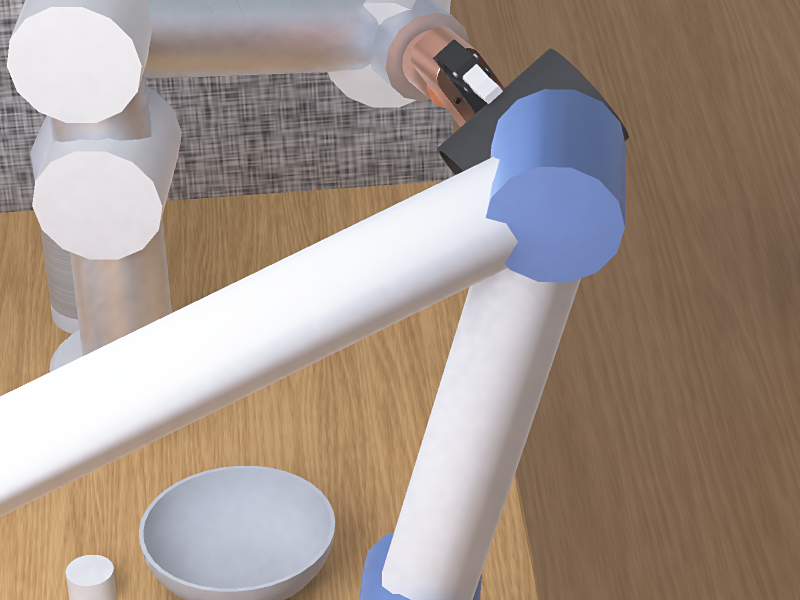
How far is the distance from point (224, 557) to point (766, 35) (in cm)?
225.7

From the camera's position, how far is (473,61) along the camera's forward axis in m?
1.80

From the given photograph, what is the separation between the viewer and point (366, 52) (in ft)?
6.38

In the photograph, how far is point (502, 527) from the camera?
183.1 centimetres

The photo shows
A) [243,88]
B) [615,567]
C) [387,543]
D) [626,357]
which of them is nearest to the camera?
[387,543]

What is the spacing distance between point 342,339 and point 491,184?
112mm

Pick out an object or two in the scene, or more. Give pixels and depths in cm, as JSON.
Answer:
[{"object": "cap", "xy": [91, 578], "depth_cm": 176.4}]

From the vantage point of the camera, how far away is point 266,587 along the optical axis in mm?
1720

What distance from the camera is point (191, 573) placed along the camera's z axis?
1.79 meters

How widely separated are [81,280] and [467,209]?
0.57 meters

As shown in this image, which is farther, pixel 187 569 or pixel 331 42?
pixel 331 42

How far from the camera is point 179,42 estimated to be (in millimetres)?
1810

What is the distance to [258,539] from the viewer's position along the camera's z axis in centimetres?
182.1

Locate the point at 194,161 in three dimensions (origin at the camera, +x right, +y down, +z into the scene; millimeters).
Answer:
(-184, -124, 2368)

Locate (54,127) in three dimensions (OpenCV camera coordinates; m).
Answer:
(-0.238, -0.119, 1.819)

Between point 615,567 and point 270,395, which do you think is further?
point 615,567

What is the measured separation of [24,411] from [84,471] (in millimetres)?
46

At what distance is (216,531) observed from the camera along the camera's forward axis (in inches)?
71.76
